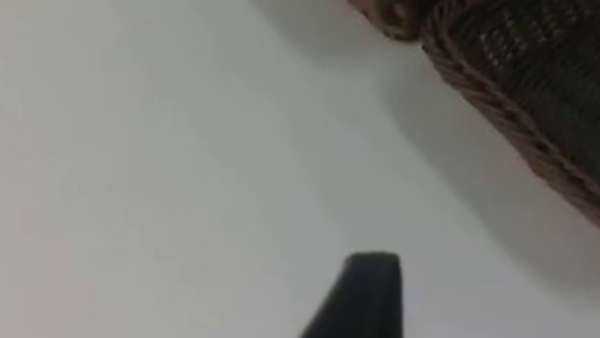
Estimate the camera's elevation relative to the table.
It's 42.2cm up.
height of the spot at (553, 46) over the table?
It's 1.8cm up.
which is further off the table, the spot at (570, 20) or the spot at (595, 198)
It's the spot at (595, 198).
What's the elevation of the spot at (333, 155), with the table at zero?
It's 0.0cm up.
